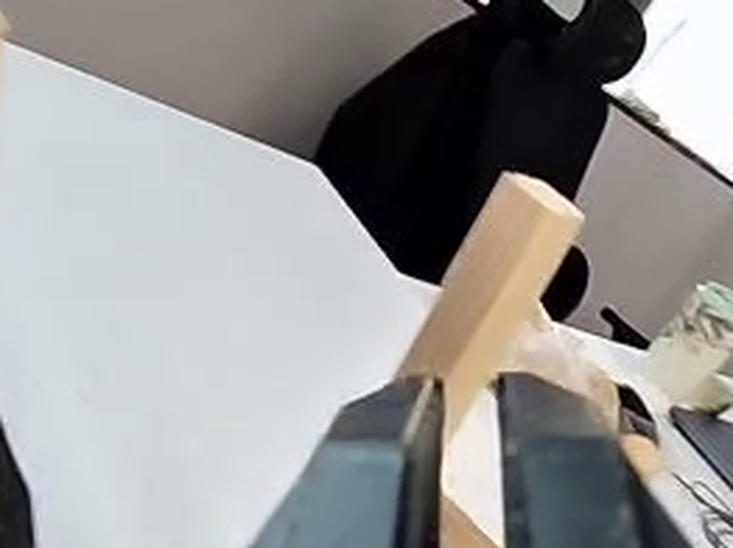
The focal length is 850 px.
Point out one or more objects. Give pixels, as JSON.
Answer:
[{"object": "dark chair", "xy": [493, 90]}]

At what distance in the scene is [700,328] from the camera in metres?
0.913

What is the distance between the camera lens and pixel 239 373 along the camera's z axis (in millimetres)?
531

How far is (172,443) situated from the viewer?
0.447 meters

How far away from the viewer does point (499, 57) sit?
1.317 metres

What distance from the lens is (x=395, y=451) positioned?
0.257ft

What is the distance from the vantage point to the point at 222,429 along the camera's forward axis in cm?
47.7

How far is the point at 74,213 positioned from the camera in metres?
0.590

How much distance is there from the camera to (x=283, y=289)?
0.660 m
